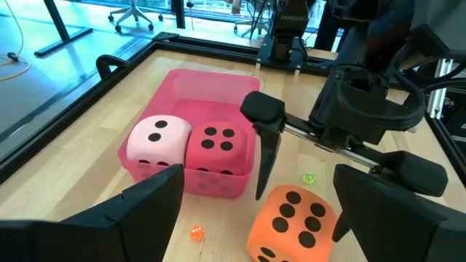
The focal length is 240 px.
[request] How much further along its pointing direction must the tool tip go to reach the level of the pink die at 217,144, in cm?
[reply] 19.6 cm
[request] Along the approach direction, how far is the orange die at 196,233 past the fingertips, in cm?
[reply] 14.4 cm
[request] Vertical offset of the orange die at 196,233 w.r.t. gripper axis, gripper frame. Answer in cm.
[reply] 16.9 cm down
